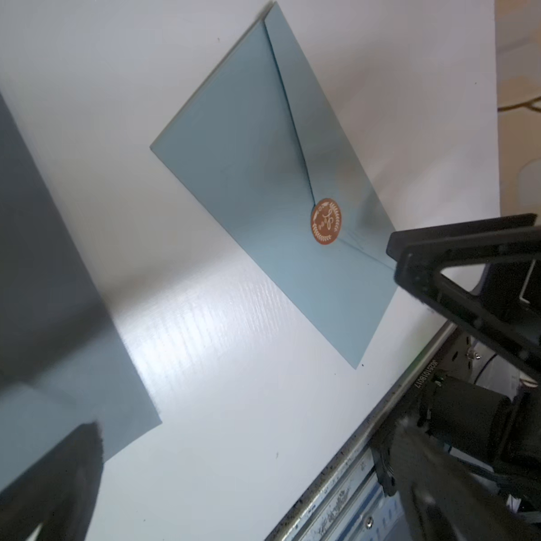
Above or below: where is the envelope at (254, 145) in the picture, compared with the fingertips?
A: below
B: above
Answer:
B
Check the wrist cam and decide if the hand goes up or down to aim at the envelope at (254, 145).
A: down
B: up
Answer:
B
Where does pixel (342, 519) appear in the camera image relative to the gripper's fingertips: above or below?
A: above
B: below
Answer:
B
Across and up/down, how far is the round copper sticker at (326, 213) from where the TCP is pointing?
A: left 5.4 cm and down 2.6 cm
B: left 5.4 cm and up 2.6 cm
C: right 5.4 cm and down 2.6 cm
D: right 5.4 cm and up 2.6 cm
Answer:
D
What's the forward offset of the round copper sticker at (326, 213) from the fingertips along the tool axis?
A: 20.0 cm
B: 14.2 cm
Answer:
B
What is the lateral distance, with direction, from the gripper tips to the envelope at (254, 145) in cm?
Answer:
right 0.3 cm
